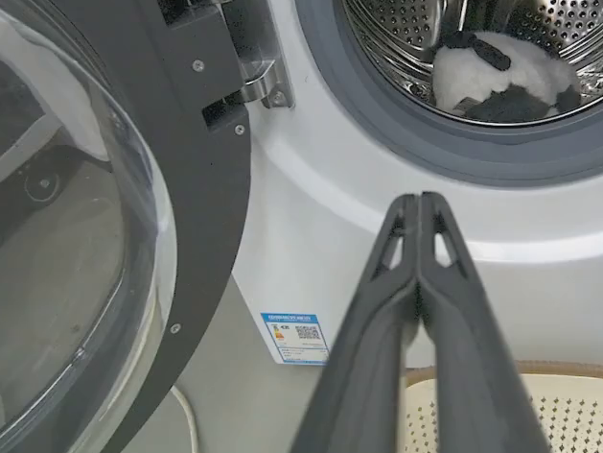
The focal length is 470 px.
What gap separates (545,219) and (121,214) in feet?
1.149

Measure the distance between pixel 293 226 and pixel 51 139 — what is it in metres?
0.241

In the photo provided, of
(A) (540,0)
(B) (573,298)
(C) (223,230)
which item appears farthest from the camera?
(A) (540,0)

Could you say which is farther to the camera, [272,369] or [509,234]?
[272,369]

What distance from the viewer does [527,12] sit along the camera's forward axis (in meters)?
0.538

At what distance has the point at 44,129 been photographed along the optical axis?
10.92 inches

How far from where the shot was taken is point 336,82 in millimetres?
379

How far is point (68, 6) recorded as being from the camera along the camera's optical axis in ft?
0.856

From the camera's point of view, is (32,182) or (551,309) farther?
(551,309)

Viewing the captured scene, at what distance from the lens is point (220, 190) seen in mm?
372

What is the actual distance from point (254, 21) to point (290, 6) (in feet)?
0.100

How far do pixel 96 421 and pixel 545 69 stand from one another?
1.680ft

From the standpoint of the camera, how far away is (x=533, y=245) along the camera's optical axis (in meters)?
0.433

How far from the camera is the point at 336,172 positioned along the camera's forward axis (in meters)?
0.448

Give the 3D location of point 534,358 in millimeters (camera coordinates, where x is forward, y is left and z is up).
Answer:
(536, -275, -162)

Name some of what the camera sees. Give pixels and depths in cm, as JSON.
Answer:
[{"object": "plush laundry", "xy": [498, 83], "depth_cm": 47.4}]

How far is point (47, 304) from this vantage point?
34.6 cm

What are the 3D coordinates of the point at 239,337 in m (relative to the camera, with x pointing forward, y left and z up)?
(0.763, 0.088, -0.163)
